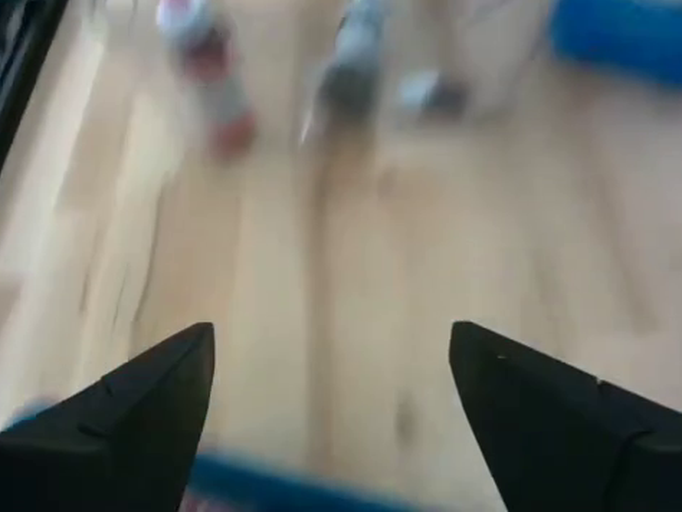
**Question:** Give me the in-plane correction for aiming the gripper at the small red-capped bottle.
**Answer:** left by 6.3cm, then up by 8.9cm

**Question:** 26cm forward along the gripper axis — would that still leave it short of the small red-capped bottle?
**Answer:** no

